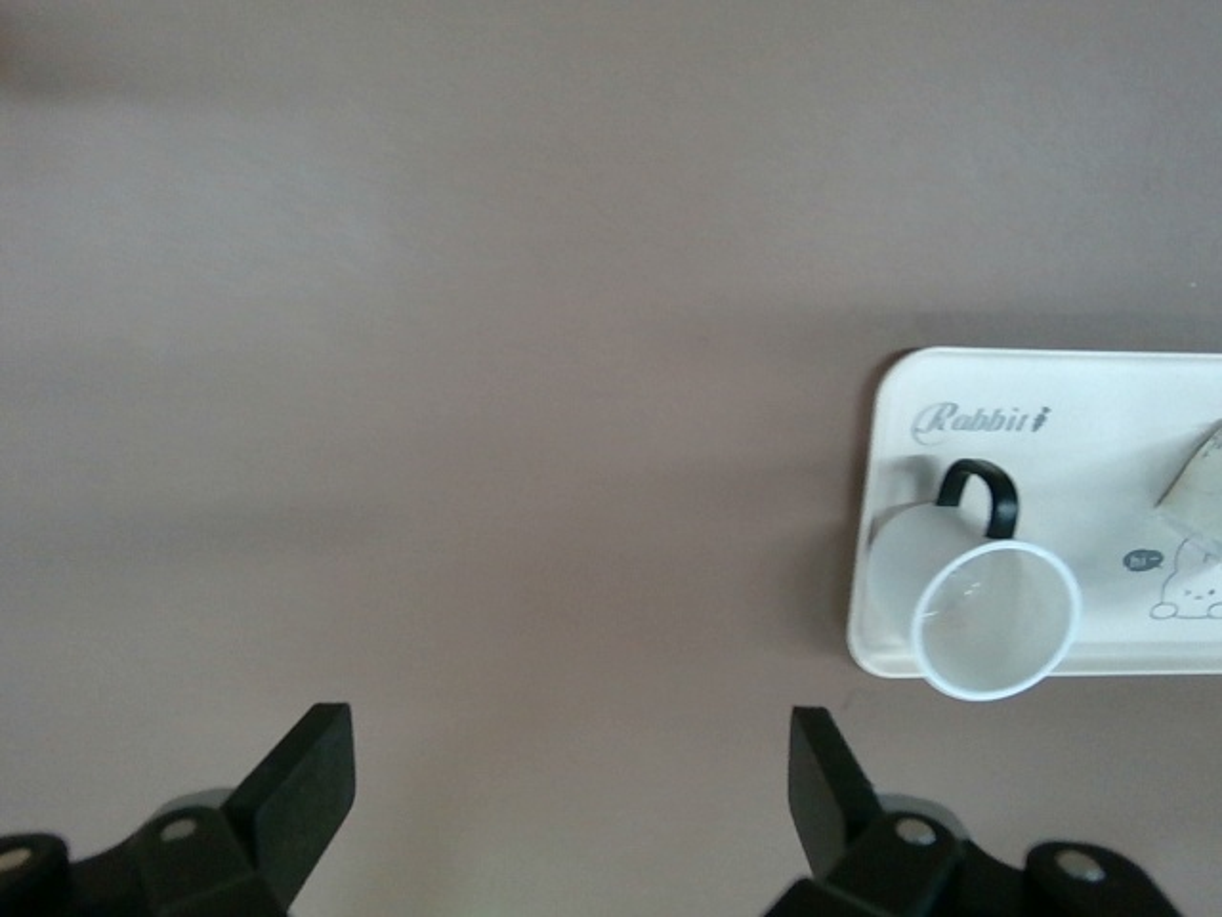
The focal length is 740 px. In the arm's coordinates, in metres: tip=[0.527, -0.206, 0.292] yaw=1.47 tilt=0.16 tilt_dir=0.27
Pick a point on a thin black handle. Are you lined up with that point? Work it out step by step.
Thin black handle: at (1003, 516)
Spot straight below the gripper: (571, 454)
Error right in the image ≈ 0.233 m
Error up in the image ≈ -0.026 m
Image right, in the arm's axes = (cos(yaw), sin(yaw)) = (cos(1.47), sin(1.47)) = (0.101, 0.995)
Image up, in the arm's axes = (-sin(yaw), cos(yaw)) = (-0.995, 0.101)
Move = error right × image right + error up × image up = 0.233 × (0.101, 0.995) + (-0.026) × (-0.995, 0.101) = (0.049, 0.229) m
Goal = tip + move = (0.527, -0.206) + (0.049, 0.229) = (0.576, 0.023) m
Length of the move = √(0.049² + 0.229²) = 0.234 m
Lined up (within 0.02 m)? 0.234 ≥ 0.02, so no
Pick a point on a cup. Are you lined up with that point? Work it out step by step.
Cup: at (986, 606)
Spot straight below the gripper: (571, 454)
Error right in the image ≈ 0.263 m
Error up in the image ≈ -0.105 m
Image right, in the arm's axes = (cos(yaw), sin(yaw)) = (cos(1.47), sin(1.47)) = (0.101, 0.995)
Image up, in the arm's axes = (-sin(yaw), cos(yaw)) = (-0.995, 0.101)
Move = error right × image right + error up × image up = 0.263 × (0.101, 0.995) + (-0.105) × (-0.995, 0.101) = (0.131, 0.251) m
Goal = tip + move = (0.527, -0.206) + (0.131, 0.251) = (0.658, 0.045) m
Length of the move = √(0.131² + 0.251²) = 0.283 m
Lined up (within 0.02 m)? 0.283 ≥ 0.02, so no
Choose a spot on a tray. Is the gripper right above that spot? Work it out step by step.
Tray: at (1093, 430)
Spot straight below the gripper: (571, 454)
Error right in the image ≈ 0.331 m
Error up in the image ≈ 0.004 m
Image right, in the arm's axes = (cos(yaw), sin(yaw)) = (cos(1.47), sin(1.47)) = (0.101, 0.995)
Image up, in the arm's axes = (-sin(yaw), cos(yaw)) = (-0.995, 0.101)
Move = error right × image right + error up × image up = 0.331 × (0.101, 0.995) + 0.004 × (-0.995, 0.101) = (0.029, 0.330) m
Goal = tip + move = (0.527, -0.206) + (0.029, 0.330) = (0.556, 0.124) m
Length of the move = √(0.029² + 0.330²) = 0.331 m
Lined up (within 0.02 m)? 0.331 ≥ 0.02, so no
